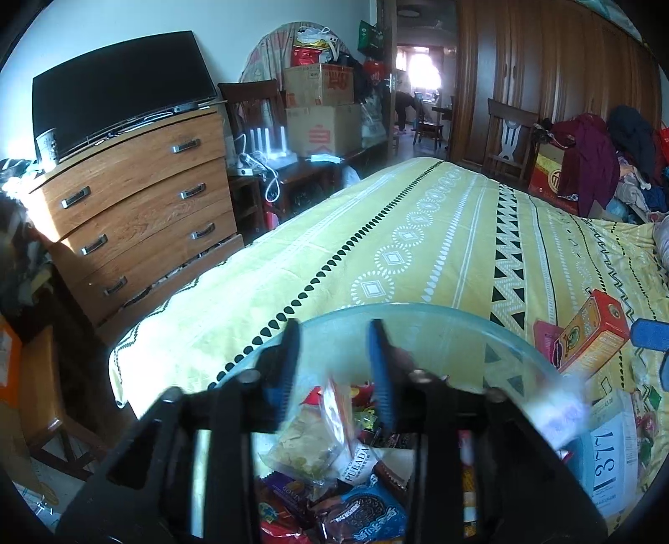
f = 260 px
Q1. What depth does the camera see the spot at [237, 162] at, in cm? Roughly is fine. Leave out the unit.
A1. 107

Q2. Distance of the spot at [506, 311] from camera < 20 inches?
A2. Yep.

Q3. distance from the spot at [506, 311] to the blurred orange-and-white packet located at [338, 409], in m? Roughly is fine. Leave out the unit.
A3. 0.38

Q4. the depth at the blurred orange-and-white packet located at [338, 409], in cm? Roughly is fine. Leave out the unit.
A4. 17

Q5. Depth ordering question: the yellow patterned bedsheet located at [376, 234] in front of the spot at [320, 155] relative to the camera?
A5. Yep.

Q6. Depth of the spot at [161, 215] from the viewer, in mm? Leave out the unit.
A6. 750

